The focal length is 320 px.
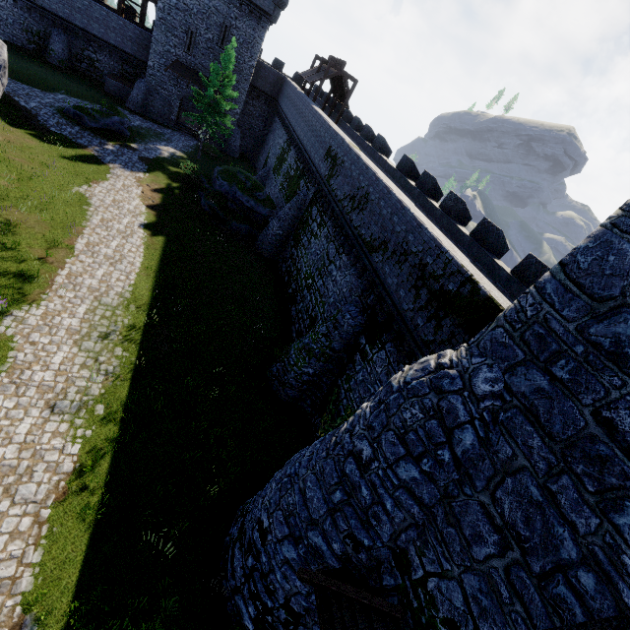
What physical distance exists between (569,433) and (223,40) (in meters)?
43.3

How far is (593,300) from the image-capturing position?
426 cm

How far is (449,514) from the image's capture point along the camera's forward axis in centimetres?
531

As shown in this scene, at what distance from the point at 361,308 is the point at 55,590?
12.8m

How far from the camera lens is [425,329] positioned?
10.0 meters

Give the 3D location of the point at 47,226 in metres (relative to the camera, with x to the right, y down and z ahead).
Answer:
(-13.59, -4.48, 16.02)

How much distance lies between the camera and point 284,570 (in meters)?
7.70

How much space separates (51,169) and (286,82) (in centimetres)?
2747

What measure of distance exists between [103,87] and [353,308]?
41.3 m

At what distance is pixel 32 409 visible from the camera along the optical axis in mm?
10273

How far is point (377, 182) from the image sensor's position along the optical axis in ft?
47.6

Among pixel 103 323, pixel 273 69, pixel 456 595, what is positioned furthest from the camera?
pixel 273 69

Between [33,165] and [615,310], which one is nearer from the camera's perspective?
[615,310]

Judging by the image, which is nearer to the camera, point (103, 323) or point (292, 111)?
point (103, 323)

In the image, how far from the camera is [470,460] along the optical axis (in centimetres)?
518

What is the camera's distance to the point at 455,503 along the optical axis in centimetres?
526

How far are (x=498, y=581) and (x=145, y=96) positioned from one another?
45757 mm

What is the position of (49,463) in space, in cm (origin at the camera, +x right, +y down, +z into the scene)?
(-798, 446, 948)

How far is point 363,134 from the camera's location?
26031 mm

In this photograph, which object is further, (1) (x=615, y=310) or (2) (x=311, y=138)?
(2) (x=311, y=138)

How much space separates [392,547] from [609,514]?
3.82 m

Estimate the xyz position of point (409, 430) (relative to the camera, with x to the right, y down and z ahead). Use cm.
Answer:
(175, 213, 581)

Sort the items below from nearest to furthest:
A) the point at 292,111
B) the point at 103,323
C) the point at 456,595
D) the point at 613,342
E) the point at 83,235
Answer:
the point at 613,342 → the point at 456,595 → the point at 103,323 → the point at 83,235 → the point at 292,111
